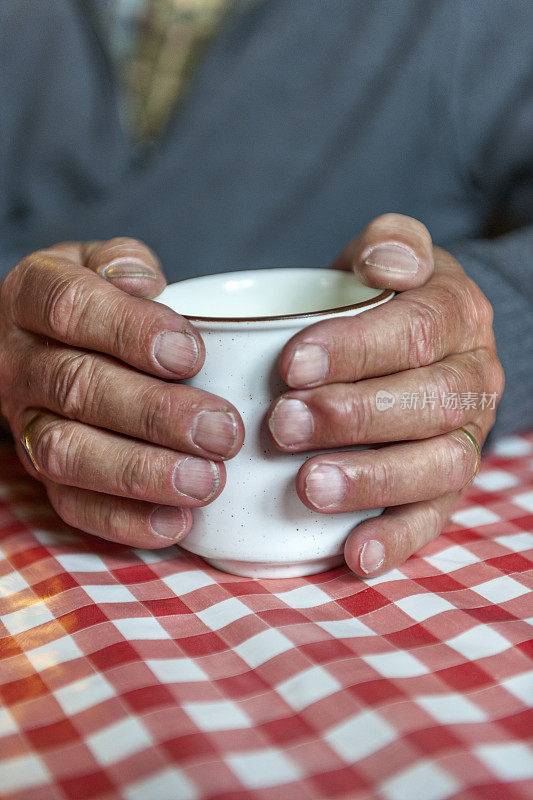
Can I get the width of the white ceramic mug at 253,384, in centimeters? No need to be exact. Answer: About 8 centimetres
